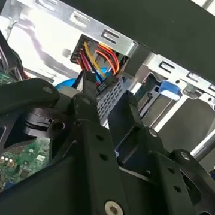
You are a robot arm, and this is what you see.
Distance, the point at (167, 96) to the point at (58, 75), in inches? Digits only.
7.8
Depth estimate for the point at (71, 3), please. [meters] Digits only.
0.137
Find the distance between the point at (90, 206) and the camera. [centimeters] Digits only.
6.2
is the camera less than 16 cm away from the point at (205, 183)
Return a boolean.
True
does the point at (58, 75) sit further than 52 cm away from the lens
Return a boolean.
False
